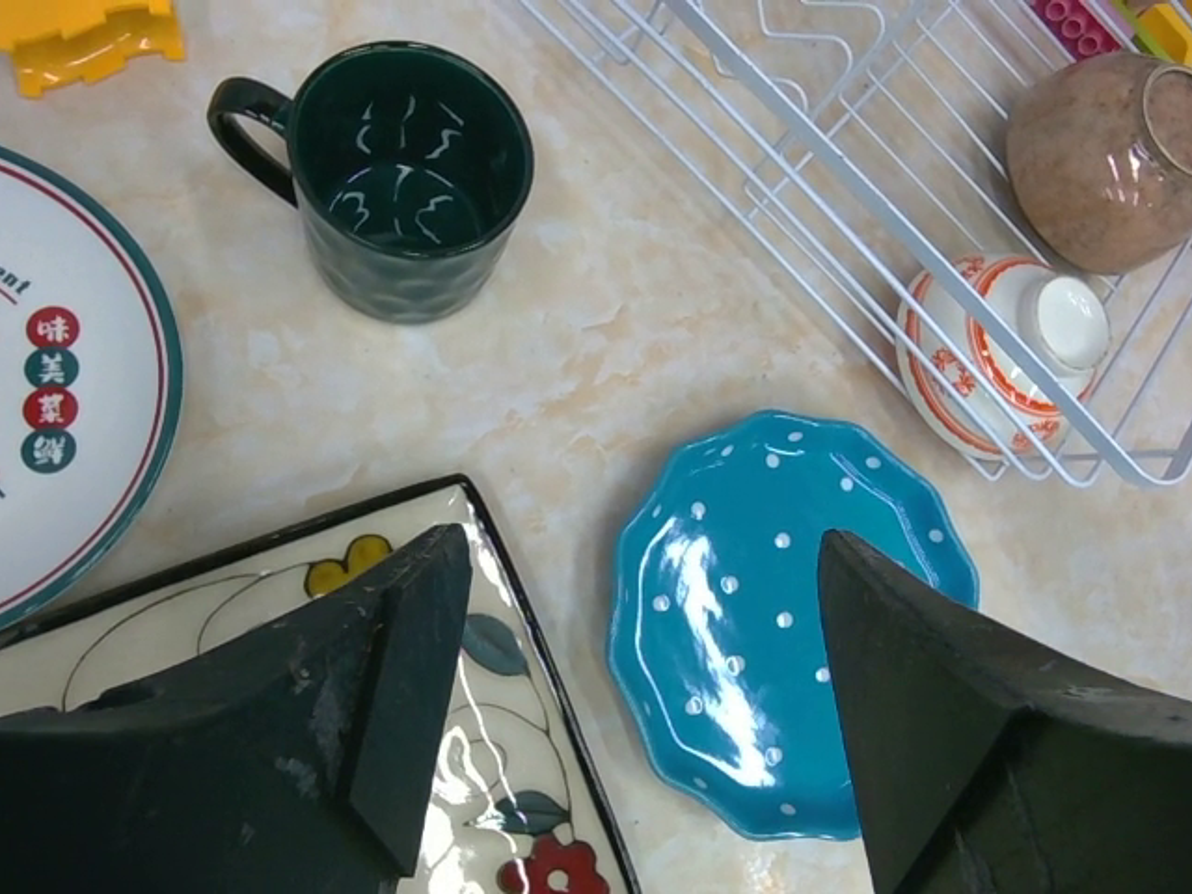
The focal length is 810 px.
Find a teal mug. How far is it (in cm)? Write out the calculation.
Pixel: (401, 129)
Edges: (304, 224), (490, 80)
Size in pixels = √((490 - 304)² + (224 - 80)²) = 235 px
Actual size ≈ 9.2 cm
Depth = focal length × actual size / size in pixels = 810 × 9.2 / 235 = 31.7 cm
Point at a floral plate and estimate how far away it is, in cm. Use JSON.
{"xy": [522, 833], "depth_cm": 32.8}
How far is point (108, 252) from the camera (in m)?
0.317
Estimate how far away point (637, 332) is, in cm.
40.5
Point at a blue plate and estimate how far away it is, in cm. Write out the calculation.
Pixel: (714, 641)
Edges: (684, 790), (868, 434)
Size in pixels = √((868 - 684)² + (790 - 434)²) = 401 px
Actual size ≈ 19.1 cm
Depth = focal length × actual size / size in pixels = 810 × 19.1 / 401 = 38.6 cm
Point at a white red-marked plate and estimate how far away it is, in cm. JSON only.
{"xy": [6, 339], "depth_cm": 31.2}
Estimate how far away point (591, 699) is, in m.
0.361
